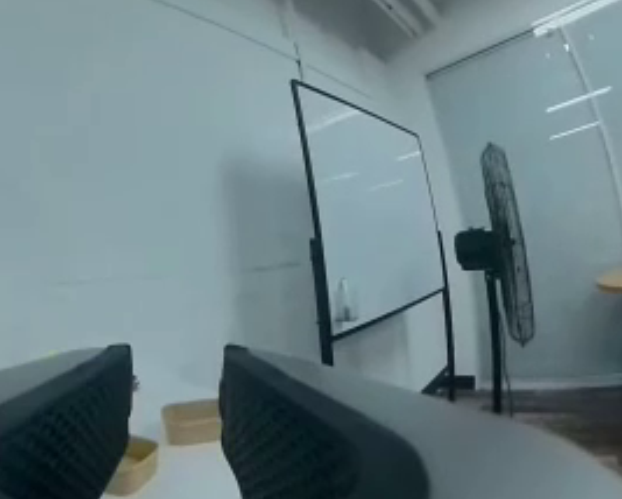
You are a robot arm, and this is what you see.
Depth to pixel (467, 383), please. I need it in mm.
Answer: ~2709mm.
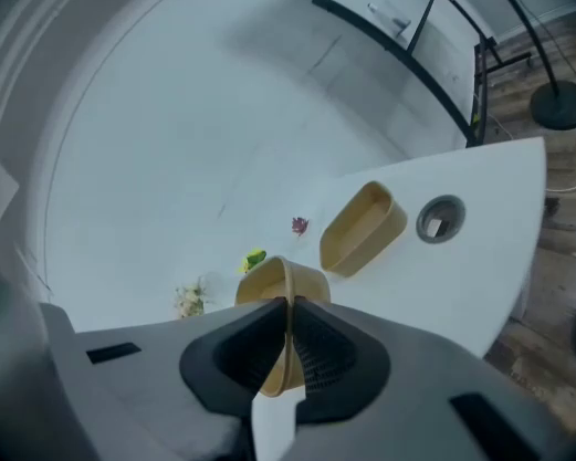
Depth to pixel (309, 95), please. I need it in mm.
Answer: ~528mm.
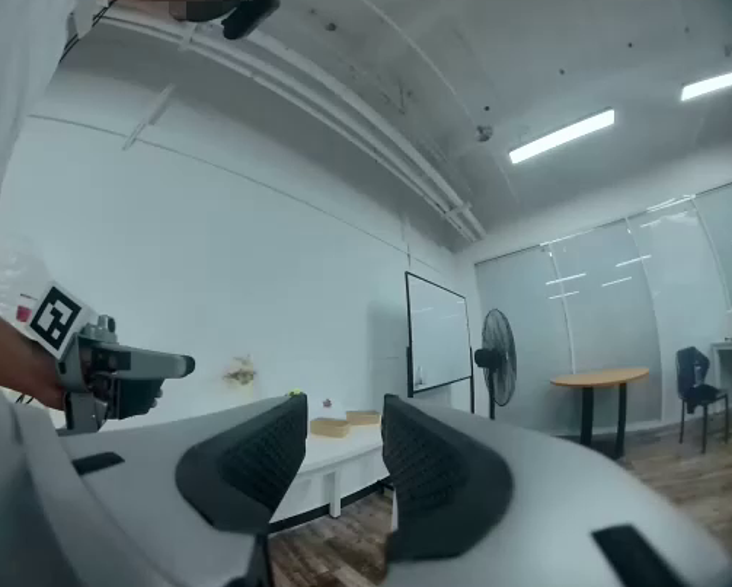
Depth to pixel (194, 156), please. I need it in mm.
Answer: ~957mm.
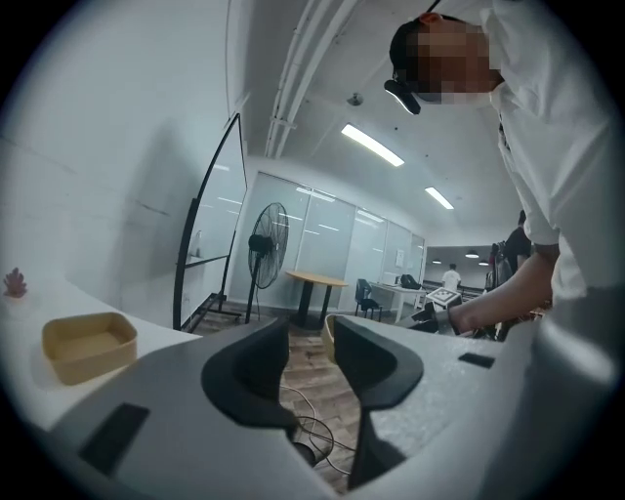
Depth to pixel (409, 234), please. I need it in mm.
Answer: ~3988mm.
